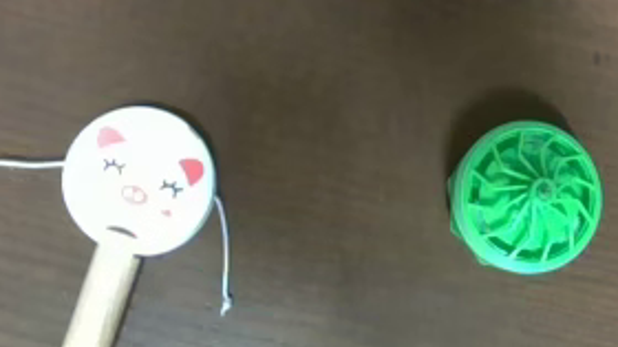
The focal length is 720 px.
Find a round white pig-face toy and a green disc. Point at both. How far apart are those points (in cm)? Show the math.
Round white pig-face toy: at (137, 173), depth ≈ 24.0 cm
Green disc: at (524, 182), depth ≈ 23.9 cm
Gap across the image ≈ 12.9 cm
Depth gap = 24.0 − 23.9 = 0.1 cm
Distance = √(gap across the image² + depth gap²) = √(12.9² + 0.1²) = 12.9 cm
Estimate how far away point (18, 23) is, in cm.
24.5
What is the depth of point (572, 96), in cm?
27.0
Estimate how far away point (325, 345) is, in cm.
25.9
